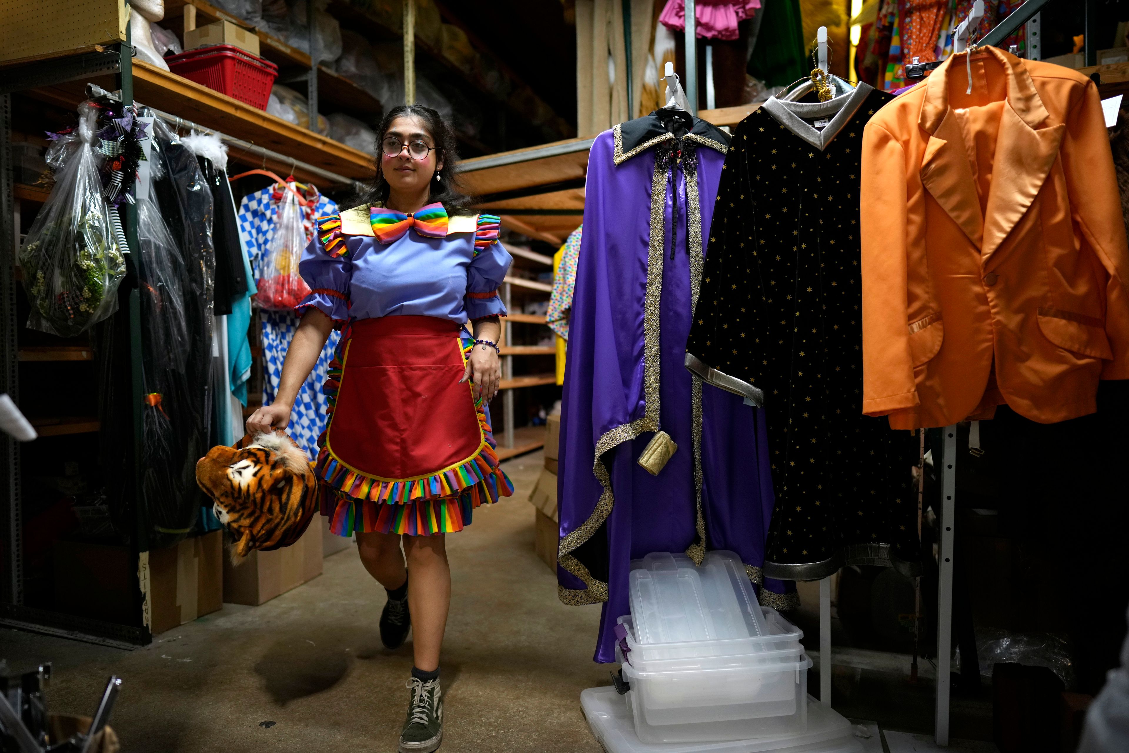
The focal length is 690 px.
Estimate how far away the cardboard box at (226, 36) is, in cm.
274.8
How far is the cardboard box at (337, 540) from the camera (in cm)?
334.8
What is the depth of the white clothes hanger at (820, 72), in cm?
165.0
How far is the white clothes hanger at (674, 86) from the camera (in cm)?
179.1
